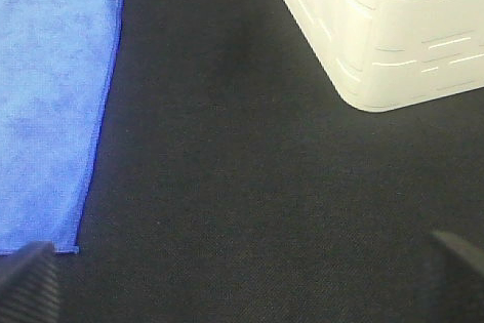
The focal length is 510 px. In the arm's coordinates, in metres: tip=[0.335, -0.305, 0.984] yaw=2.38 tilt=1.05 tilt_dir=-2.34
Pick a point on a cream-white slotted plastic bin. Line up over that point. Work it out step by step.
Cream-white slotted plastic bin: at (417, 5)
Spot straight below the gripper: below the image
Gap right in the image ≈ 0.129 m
Gap up in the image ≈ 0.232 m
Image right, in the arm's axes = (cos(yaw), sin(yaw)) = (cos(2.38), sin(2.38)) = (-0.724, 0.690)
Image up, in the arm's axes = (-sin(yaw), cos(yaw)) = (-0.690, -0.724)
Move = gap right × image right + gap up × image up = 0.129 × (-0.724, 0.690) + 0.232 × (-0.690, -0.724) = (-0.253, -0.079) m
New position = tip + move = (0.335, -0.305) + (-0.253, -0.079) = (0.082, -0.384) m
Length of the move = √((-0.253)² + (-0.079)²) = 0.265 m
Lined up before moving (within 0.02 m)? 0.265 ≥ 0.02, so no
